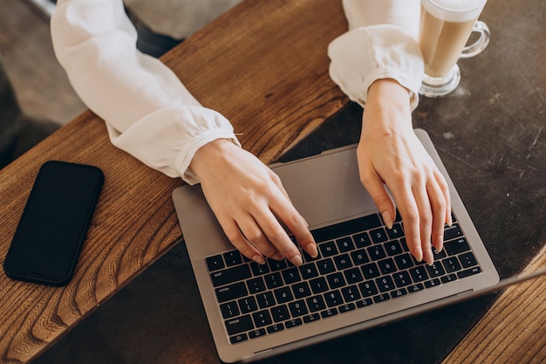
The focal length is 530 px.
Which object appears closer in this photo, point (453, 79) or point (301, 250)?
point (301, 250)

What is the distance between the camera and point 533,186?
0.73m

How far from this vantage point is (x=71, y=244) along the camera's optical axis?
67 centimetres

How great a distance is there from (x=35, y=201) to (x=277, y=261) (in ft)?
1.07

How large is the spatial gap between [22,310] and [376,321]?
1.39ft

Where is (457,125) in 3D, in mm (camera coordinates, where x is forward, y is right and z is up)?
(770, 266, 82)

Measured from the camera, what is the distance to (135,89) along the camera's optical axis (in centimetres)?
75

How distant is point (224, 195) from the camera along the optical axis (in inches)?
26.7

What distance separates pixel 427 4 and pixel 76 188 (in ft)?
1.73

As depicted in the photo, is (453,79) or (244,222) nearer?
(244,222)

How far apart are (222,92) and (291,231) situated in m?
0.25

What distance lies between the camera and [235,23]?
836mm

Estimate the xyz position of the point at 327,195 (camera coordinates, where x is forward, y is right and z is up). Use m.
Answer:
(0.71, 0.07, -0.02)

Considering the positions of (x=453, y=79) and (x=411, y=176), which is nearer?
(x=411, y=176)

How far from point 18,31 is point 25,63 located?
0.39 feet

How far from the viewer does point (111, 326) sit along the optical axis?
0.64 m

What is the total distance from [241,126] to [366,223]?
8.9 inches

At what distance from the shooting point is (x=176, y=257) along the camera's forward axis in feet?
2.22

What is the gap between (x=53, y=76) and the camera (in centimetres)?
159

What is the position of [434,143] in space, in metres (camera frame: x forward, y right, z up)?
(0.76, 0.23, 0.05)

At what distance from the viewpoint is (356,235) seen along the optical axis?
2.22 feet
